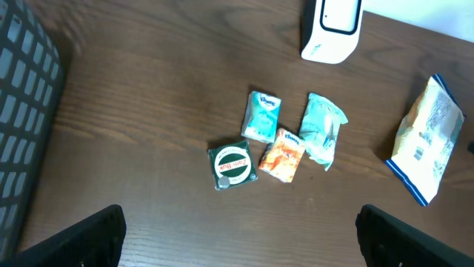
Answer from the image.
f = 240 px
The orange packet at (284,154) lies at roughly 375 mm from the camera.
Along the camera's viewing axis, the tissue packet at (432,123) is 437 mm out.
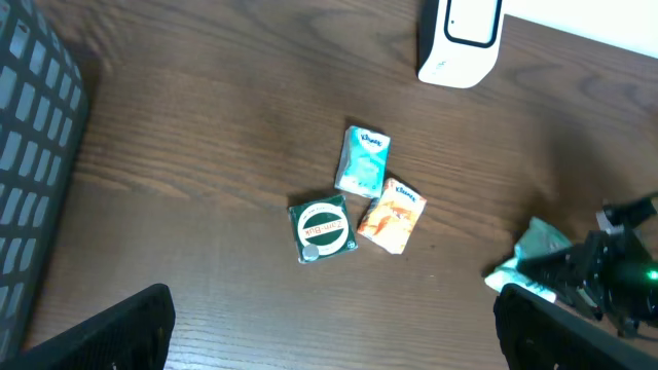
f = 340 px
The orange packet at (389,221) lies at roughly 373 mm from the camera.
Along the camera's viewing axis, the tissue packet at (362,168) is 375 mm out.
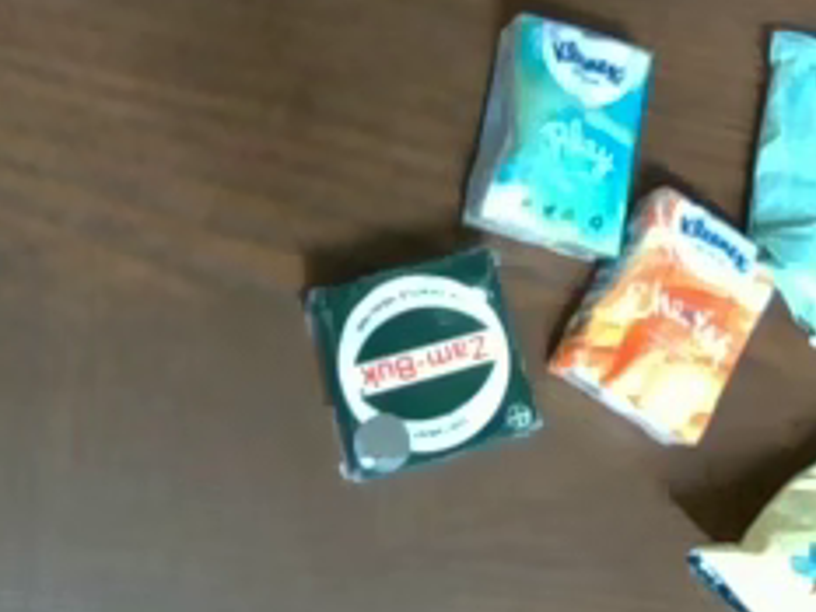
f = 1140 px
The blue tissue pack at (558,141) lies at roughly 376 mm from the camera.
